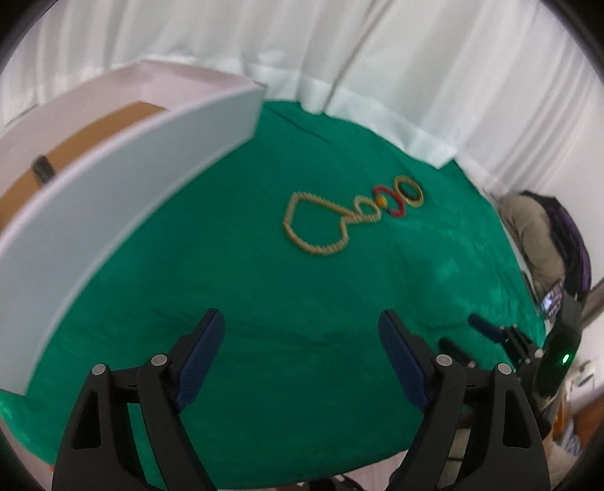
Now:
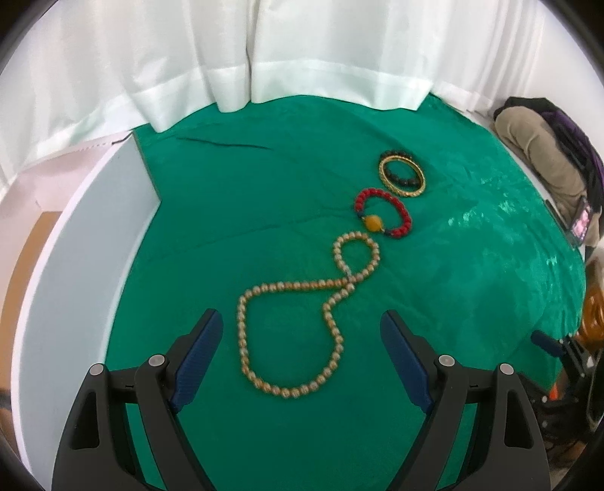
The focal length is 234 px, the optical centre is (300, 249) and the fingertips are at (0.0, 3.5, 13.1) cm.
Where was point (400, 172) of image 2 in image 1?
[407, 189]
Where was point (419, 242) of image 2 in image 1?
[407, 224]
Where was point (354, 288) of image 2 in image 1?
[362, 222]
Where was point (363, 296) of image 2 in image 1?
[365, 228]
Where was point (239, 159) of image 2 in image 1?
[309, 140]
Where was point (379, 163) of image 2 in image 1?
[396, 179]
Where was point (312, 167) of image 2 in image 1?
[353, 163]
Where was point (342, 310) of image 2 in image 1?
[351, 227]
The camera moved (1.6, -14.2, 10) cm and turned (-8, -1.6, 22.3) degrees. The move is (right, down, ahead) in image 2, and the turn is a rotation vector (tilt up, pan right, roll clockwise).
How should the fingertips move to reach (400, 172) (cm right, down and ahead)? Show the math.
Match in image 1: (407, 189)
Lens distortion: too large to triangulate
Depth ≈ 29.2 cm
Right of the camera ≈ 14.0 cm
Down from the camera ≈ -10.9 cm
Offset = (right, down, depth) - fingertips = (14.0, -10.9, 29.2) - (0.0, 3.5, 13.1) = (14.0, -14.4, 16.1) cm
Between the fingers? no
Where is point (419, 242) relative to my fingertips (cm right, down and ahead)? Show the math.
Match in image 1: (407, 224)
Lens distortion: too large to triangulate
Depth ≈ 22.9 cm
Right of the camera ≈ 12.9 cm
Down from the camera ≈ -0.8 cm
Offset = (right, down, depth) - fingertips = (12.9, -0.8, 22.9) - (0.0, 3.5, 13.1) = (12.9, -4.3, 9.8) cm
Between the fingers? no
